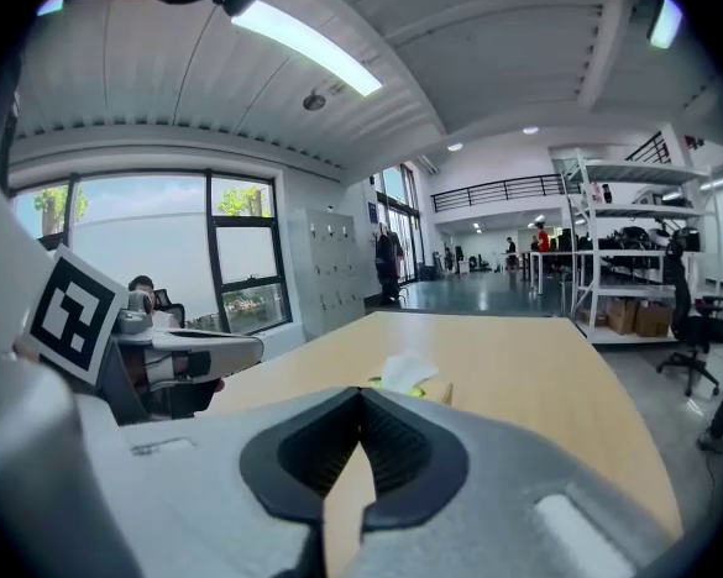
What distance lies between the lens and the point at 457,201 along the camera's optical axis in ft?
13.637

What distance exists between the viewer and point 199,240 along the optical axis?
166.3cm

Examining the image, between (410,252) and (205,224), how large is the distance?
14.571 ft

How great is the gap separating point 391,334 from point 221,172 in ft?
8.577

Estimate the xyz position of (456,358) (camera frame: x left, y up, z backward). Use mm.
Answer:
(-272, -199, -480)

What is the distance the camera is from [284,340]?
7.364ft

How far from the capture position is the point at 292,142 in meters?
1.949

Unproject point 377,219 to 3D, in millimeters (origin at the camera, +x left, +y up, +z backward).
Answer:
(-338, 1476, -3798)

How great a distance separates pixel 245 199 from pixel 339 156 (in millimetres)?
1486

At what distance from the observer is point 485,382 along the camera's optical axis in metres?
0.352

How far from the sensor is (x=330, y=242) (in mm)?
2258

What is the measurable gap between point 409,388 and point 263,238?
2.566 meters

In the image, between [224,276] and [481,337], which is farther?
[224,276]

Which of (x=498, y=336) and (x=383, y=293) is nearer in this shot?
(x=498, y=336)

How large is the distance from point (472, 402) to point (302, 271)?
7.074 ft

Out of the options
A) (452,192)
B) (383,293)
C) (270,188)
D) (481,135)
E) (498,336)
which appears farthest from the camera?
(452,192)

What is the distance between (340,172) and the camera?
112.52 inches

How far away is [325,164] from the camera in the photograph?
102.31 inches

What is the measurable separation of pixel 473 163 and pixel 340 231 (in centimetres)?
394.6

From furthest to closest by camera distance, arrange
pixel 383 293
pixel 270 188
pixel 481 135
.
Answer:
1. pixel 383 293
2. pixel 270 188
3. pixel 481 135

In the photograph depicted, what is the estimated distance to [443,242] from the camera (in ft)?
15.565

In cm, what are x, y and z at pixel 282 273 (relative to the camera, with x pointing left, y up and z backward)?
(109.0, 21.6, -245.4)
